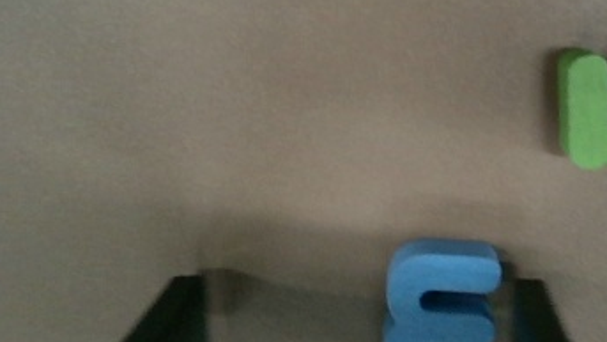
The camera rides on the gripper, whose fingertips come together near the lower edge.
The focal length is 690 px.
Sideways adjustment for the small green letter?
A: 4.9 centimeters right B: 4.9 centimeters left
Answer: A
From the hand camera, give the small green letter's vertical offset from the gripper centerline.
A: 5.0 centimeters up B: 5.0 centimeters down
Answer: A
